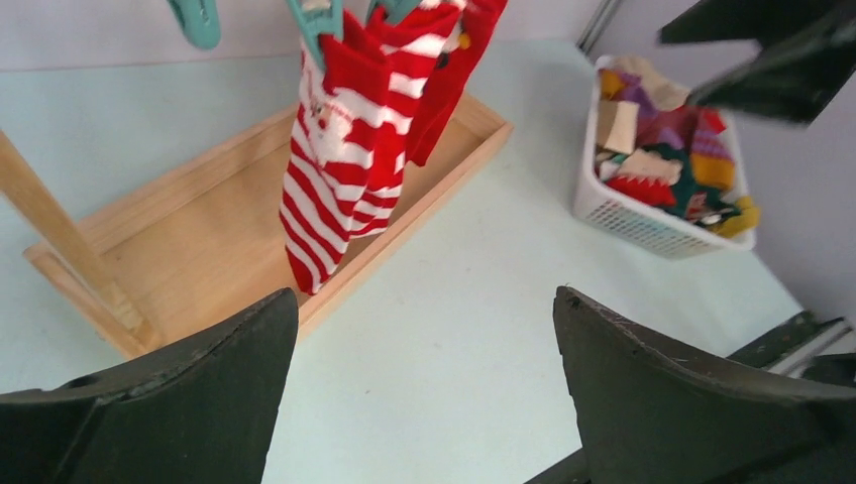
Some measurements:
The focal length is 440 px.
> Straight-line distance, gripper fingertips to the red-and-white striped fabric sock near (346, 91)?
The red-and-white striped fabric sock near (346, 91) is 0.143 meters away.
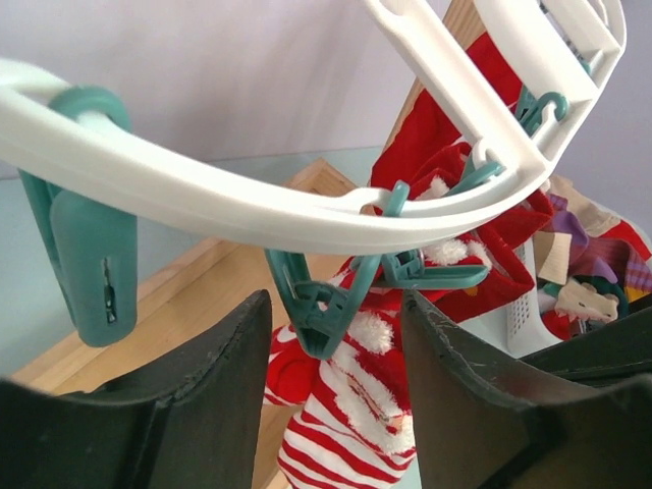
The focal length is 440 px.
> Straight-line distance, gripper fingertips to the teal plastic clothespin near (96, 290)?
The teal plastic clothespin near (96, 290) is 0.072 meters away.
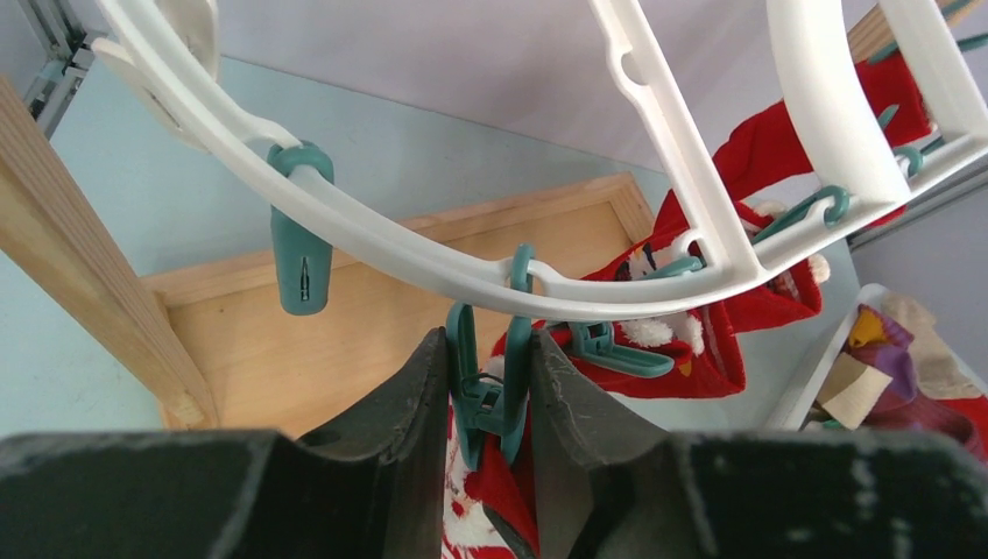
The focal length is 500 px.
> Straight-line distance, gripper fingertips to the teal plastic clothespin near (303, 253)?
The teal plastic clothespin near (303, 253) is 0.059 meters away.
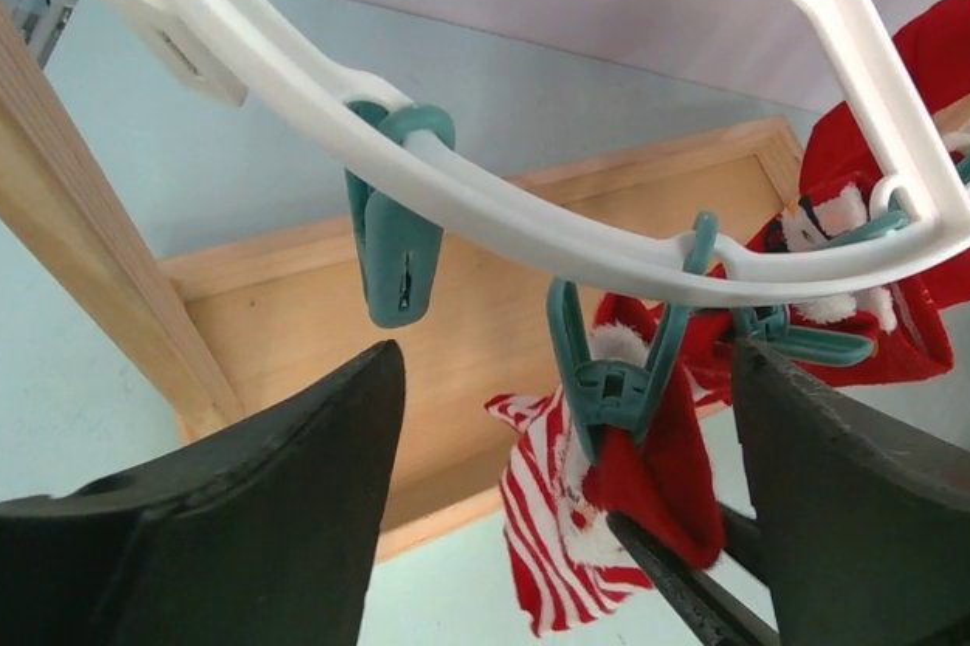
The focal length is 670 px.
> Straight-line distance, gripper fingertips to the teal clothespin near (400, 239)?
The teal clothespin near (400, 239) is 0.045 meters away.
